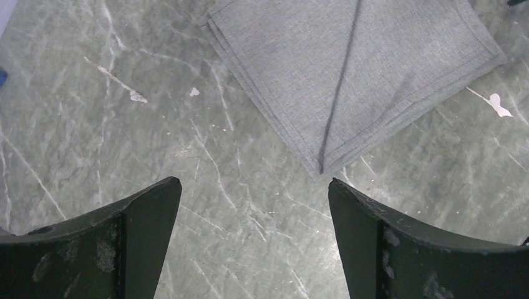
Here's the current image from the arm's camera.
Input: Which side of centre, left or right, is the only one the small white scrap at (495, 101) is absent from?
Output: left
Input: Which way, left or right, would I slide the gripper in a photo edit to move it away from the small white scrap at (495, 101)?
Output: left
